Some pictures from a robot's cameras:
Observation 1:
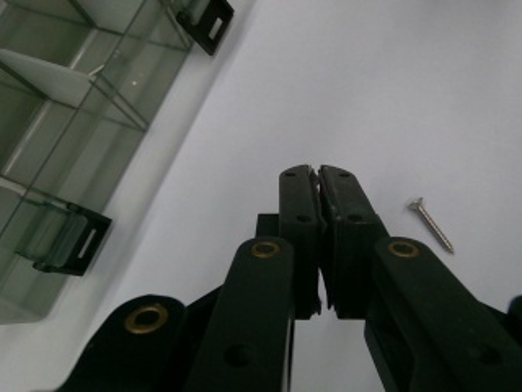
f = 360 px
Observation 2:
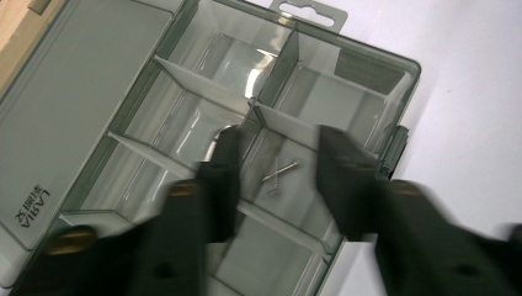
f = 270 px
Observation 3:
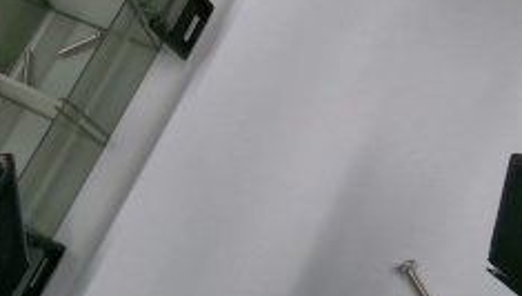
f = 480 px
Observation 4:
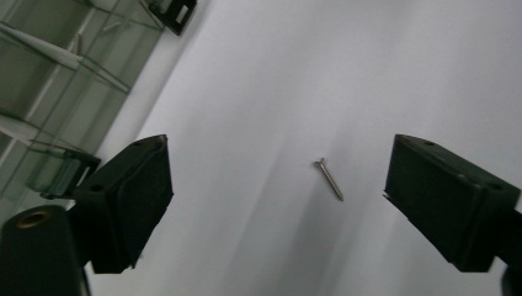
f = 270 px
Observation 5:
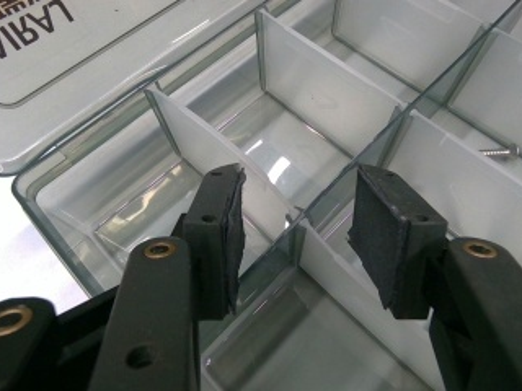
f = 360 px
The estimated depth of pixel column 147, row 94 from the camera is 11.2 cm.
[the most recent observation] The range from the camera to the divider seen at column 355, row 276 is 8.9 cm.
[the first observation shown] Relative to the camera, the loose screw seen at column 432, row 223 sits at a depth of 13.5 cm.
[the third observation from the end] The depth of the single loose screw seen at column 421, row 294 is 17.0 cm.
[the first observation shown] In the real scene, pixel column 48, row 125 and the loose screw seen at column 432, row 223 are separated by 19.1 cm, point to point.
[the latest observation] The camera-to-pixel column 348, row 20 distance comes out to 15.8 cm.
